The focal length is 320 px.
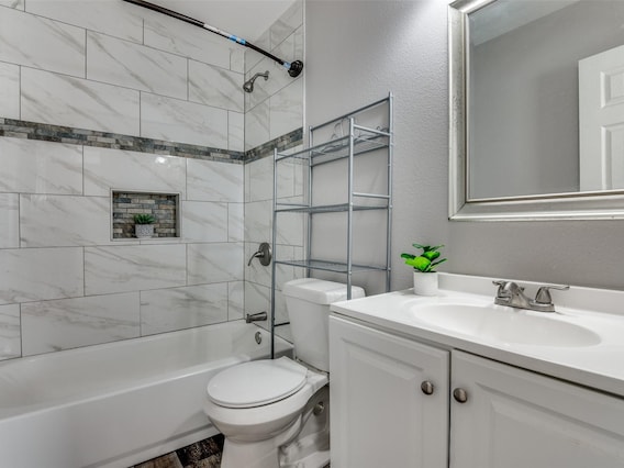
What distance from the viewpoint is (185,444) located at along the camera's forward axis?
161 cm

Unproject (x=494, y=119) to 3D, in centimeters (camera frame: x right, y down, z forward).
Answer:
(65, -41, 115)

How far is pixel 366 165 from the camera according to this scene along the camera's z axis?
5.18 feet

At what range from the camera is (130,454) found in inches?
57.5

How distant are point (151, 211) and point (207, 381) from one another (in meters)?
1.27

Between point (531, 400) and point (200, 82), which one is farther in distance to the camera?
point (200, 82)

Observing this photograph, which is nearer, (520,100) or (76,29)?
(520,100)

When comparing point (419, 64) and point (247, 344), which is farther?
point (247, 344)

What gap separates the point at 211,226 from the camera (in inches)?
96.1

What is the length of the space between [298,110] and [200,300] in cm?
153

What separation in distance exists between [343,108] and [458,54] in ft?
2.06

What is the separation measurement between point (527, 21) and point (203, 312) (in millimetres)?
2409

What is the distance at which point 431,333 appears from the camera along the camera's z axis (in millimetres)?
793

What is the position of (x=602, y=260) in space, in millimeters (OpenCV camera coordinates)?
(807, 75, 903)

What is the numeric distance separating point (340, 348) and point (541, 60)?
1.14 meters

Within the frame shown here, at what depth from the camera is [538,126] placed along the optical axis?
104 centimetres

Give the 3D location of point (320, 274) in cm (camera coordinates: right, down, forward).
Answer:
(5, 23, 183)

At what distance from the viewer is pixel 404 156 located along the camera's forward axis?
1.39 m

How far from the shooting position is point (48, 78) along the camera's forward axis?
186 cm

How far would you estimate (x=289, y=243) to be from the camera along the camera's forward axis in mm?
2076

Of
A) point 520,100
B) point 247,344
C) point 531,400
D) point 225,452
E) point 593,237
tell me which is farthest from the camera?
point 247,344

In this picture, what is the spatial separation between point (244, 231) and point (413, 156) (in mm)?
1615

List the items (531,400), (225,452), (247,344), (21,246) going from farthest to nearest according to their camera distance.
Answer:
(247,344), (21,246), (225,452), (531,400)
